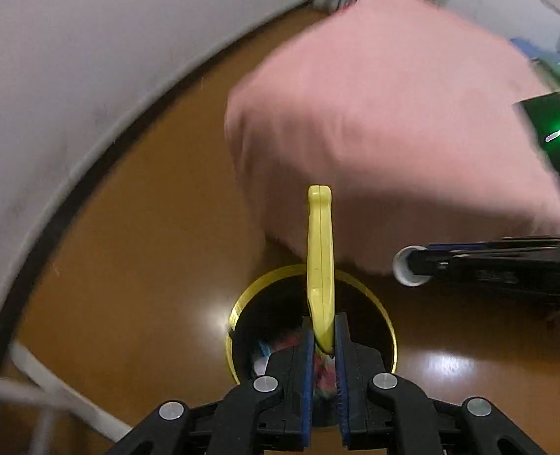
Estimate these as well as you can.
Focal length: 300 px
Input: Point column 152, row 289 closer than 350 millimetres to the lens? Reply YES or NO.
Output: NO
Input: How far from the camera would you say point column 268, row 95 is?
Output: 444 millimetres
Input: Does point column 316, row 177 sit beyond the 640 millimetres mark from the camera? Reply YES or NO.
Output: NO
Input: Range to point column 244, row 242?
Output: 771 millimetres
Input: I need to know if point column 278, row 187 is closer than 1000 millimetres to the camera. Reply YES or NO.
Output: YES
